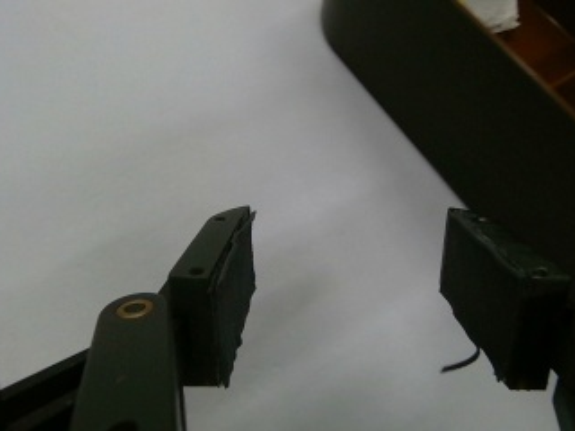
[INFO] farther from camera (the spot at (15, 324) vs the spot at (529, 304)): spot at (15, 324)
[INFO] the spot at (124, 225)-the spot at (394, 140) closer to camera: spot at (124, 225)
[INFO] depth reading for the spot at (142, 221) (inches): 5.9
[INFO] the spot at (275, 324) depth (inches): 5.4
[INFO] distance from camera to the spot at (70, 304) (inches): 5.3
